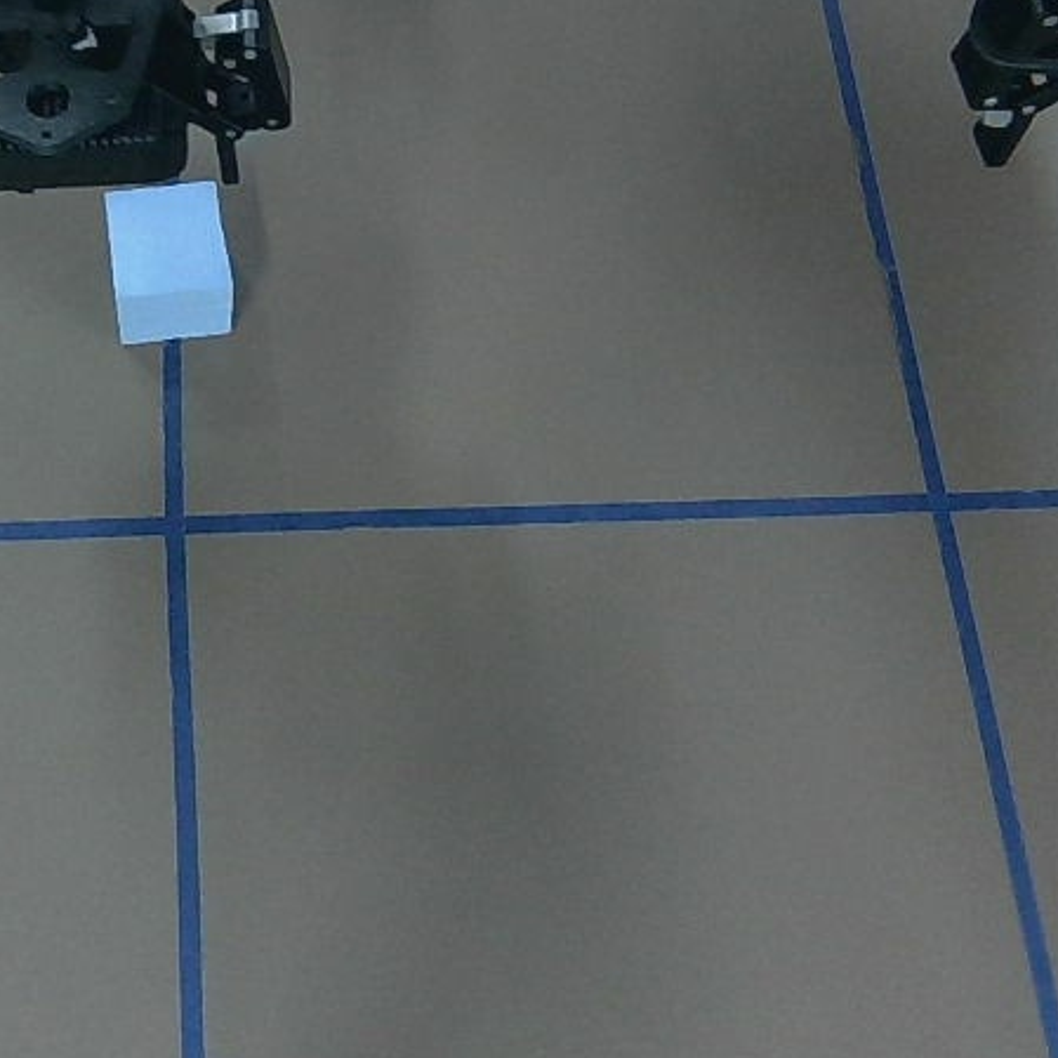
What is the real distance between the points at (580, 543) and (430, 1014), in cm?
24.1
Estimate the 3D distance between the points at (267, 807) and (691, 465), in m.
0.28
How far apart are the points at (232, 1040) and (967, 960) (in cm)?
34.5
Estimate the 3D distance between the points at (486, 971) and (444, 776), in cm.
8.9
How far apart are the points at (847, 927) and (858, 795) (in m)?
0.06
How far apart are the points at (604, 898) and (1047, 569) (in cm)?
29.6
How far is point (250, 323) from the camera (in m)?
0.88
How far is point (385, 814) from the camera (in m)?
0.78
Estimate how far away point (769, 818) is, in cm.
78.8
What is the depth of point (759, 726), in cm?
80.8
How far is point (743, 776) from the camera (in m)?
0.80
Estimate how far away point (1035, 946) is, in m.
0.77
